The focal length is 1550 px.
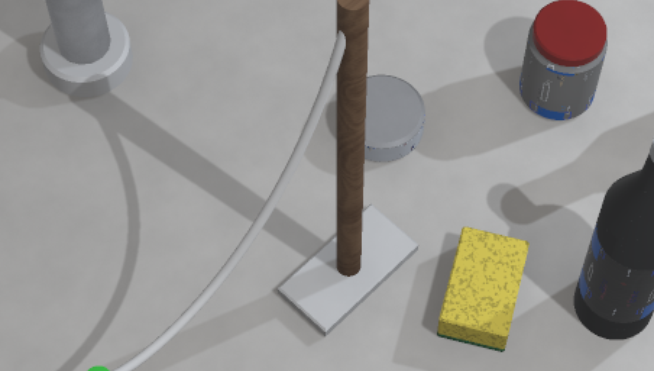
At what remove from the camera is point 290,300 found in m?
1.449

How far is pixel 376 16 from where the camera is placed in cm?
161.7

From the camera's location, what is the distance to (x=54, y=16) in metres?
1.488

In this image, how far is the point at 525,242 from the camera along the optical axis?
1446 mm

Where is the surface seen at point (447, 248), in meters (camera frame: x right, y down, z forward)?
(0.116, 0.061, 1.487)

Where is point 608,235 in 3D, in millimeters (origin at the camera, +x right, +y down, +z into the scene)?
(237, 42, 1294)

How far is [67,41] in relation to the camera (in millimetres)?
1516

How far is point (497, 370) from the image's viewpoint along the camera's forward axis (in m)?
1.427

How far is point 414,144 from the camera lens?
1.526m

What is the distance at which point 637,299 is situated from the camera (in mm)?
1360

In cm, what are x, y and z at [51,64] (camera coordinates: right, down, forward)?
(-27.2, -12.0, 154.8)

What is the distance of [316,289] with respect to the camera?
1451mm
